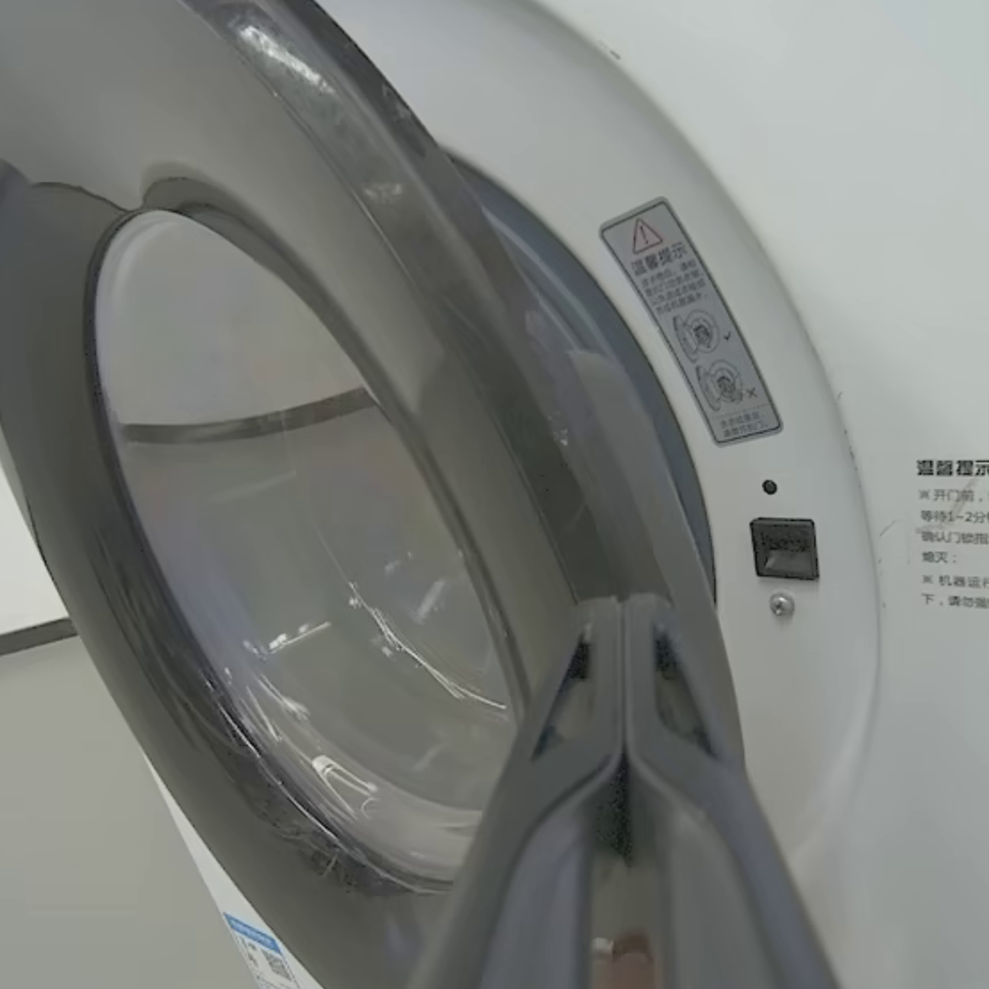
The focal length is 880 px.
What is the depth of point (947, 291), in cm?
24.4
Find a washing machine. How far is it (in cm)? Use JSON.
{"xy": [504, 181], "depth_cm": 32.1}
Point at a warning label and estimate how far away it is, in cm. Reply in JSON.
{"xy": [647, 243], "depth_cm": 30.5}
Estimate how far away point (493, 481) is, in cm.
19.1
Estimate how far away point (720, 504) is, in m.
0.334
